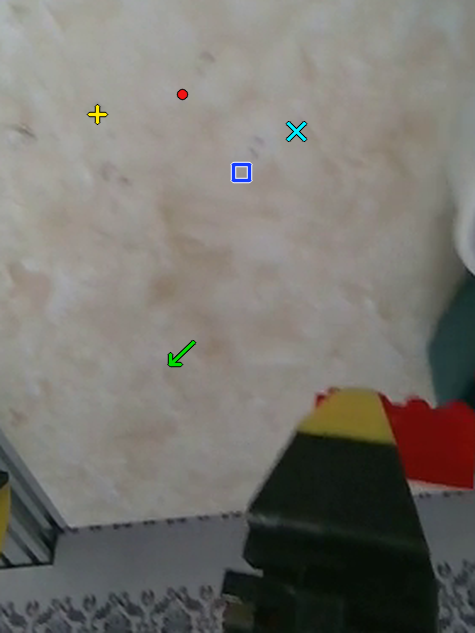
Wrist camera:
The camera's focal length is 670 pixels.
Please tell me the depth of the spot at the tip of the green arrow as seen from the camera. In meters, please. 0.468 meters.
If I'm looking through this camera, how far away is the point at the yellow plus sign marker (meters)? 0.302 meters.
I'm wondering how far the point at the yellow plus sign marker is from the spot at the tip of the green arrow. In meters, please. 0.209 meters.
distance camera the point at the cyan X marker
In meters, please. 0.318 meters.
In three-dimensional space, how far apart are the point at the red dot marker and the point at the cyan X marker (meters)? 0.059 meters.
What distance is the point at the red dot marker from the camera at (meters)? 0.297 meters.
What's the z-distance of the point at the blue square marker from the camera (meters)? 0.336 meters.
